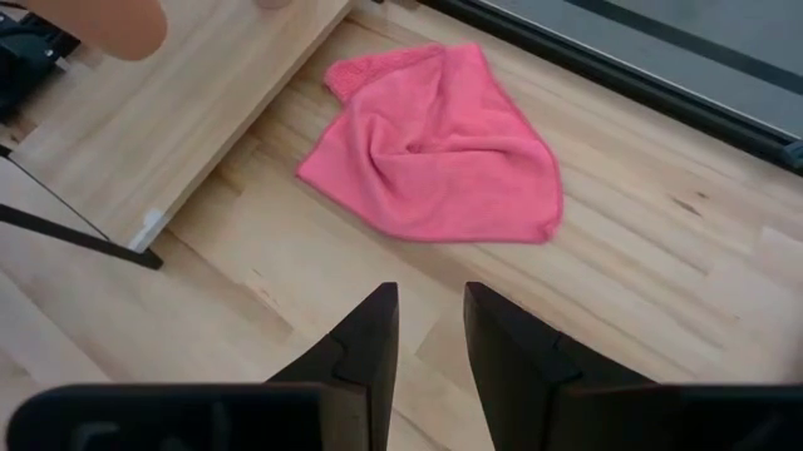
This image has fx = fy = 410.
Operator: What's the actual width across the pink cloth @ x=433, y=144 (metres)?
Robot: 0.234
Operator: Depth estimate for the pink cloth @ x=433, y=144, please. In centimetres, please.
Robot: 41.3
